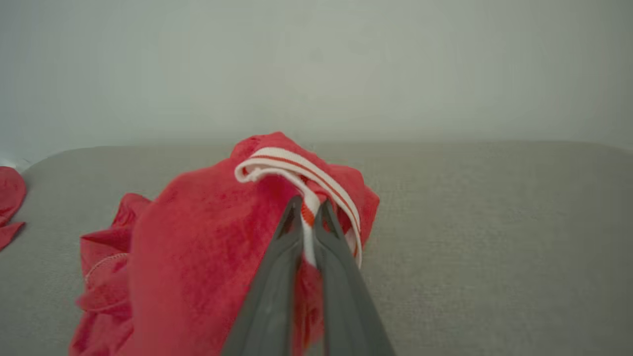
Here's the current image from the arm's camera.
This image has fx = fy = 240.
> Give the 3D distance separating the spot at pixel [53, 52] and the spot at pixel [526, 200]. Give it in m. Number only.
0.881
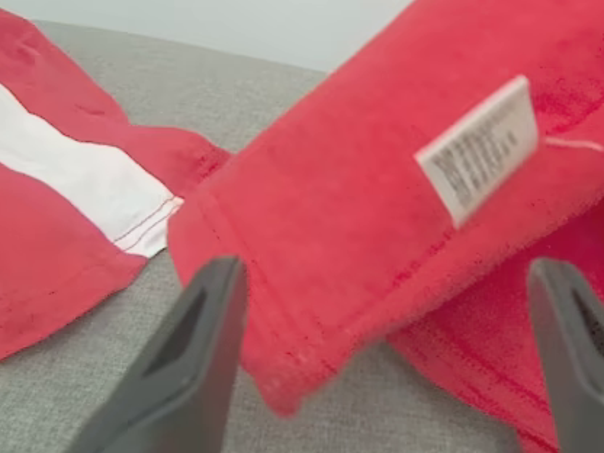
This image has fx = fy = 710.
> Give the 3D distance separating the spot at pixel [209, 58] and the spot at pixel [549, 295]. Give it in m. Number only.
0.390
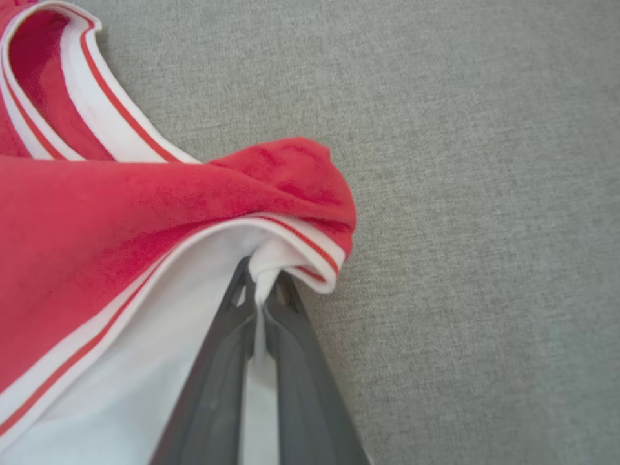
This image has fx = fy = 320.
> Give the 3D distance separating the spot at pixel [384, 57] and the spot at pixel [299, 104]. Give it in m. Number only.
0.046
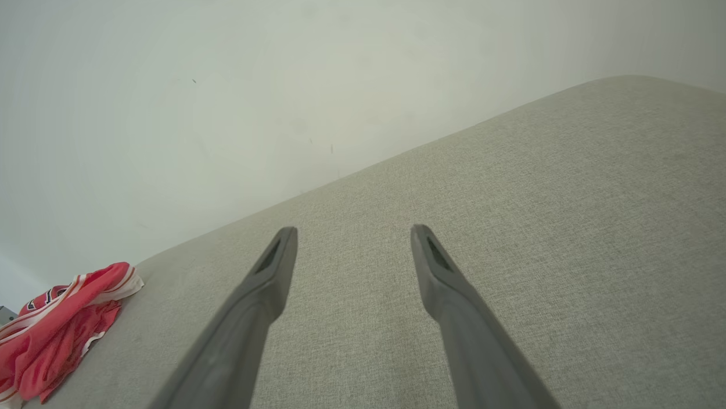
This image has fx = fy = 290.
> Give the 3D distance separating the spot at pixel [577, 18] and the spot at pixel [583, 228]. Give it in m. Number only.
0.520
